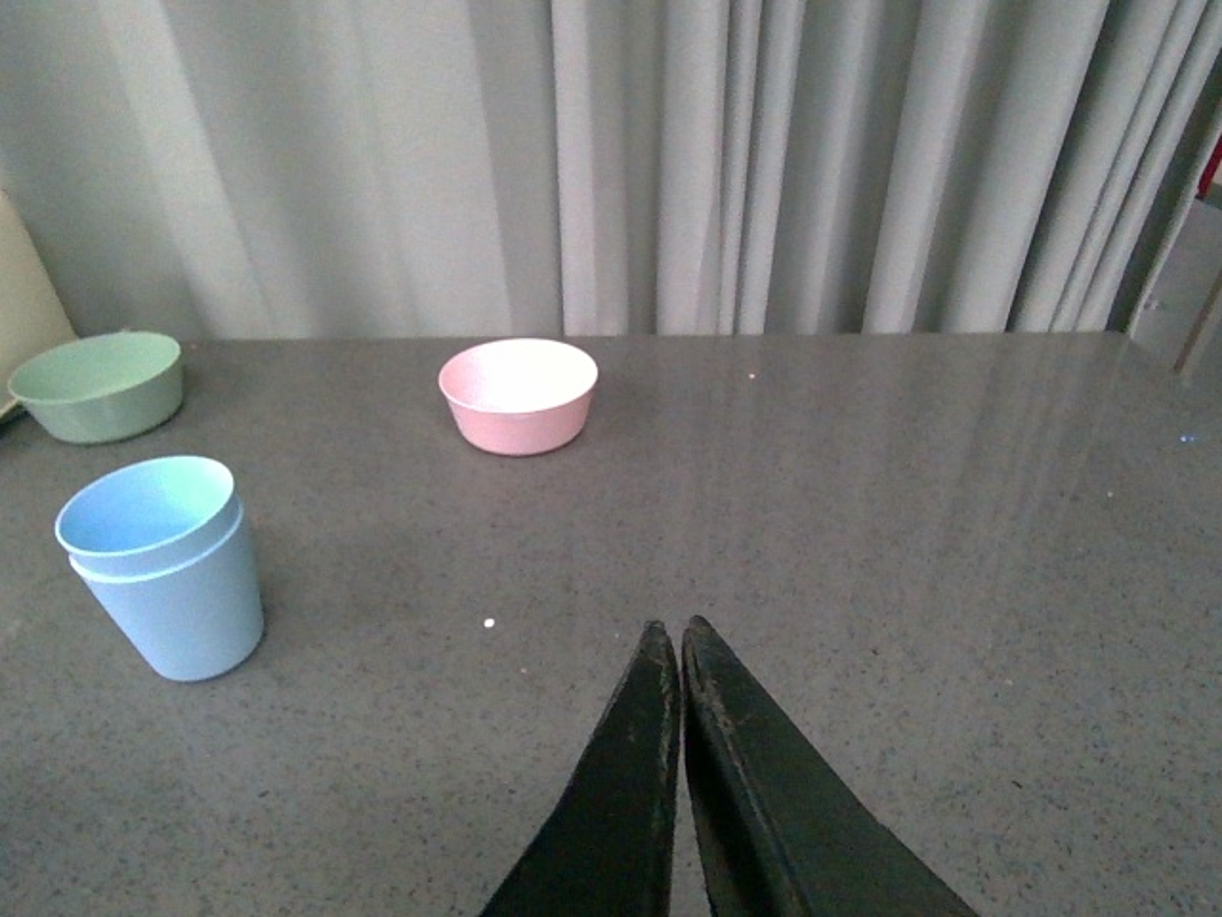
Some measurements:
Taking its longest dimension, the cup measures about 0.113m.
